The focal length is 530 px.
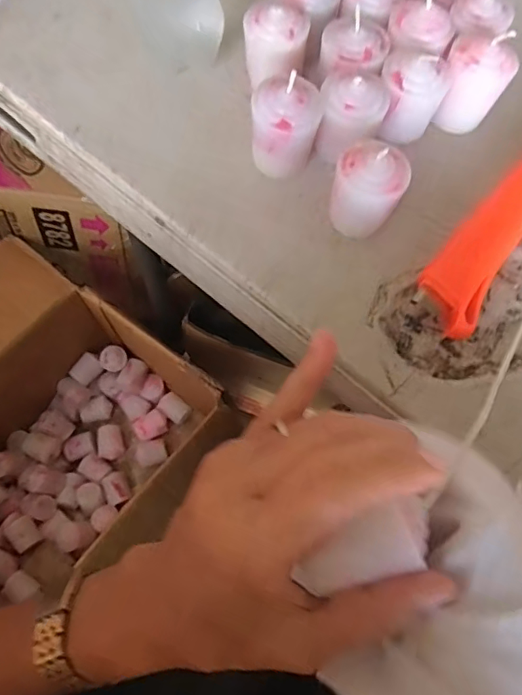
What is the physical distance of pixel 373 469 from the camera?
149 mm

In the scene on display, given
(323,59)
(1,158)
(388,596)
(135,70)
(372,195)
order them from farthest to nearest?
(1,158), (135,70), (323,59), (372,195), (388,596)

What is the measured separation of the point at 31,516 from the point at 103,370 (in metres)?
0.231

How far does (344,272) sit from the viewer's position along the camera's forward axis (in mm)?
299

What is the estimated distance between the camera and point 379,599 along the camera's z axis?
0.183 m

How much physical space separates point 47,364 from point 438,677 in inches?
27.33

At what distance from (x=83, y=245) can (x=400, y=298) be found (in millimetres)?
569

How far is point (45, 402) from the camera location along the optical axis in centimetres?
81.5

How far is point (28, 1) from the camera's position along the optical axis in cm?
36.6

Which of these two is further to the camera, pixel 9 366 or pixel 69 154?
pixel 9 366

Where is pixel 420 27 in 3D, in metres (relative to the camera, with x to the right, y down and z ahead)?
(0.092, -0.184, 0.305)

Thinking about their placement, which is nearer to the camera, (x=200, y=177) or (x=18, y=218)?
(x=200, y=177)

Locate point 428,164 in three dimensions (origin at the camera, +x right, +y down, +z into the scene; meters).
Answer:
(0.102, -0.112, 0.324)

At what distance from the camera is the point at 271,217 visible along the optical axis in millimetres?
309

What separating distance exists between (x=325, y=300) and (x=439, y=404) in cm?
8.2

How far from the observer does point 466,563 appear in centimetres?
18.5

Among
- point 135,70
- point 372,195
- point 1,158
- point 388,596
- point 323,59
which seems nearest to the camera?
point 388,596

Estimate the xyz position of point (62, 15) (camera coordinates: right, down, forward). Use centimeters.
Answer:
(-13.6, -22.8, 36.4)

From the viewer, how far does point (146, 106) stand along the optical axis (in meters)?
0.337

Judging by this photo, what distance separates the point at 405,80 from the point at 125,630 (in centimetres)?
30.3

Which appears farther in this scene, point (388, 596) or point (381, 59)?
point (381, 59)

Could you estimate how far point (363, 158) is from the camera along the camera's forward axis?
0.891 ft
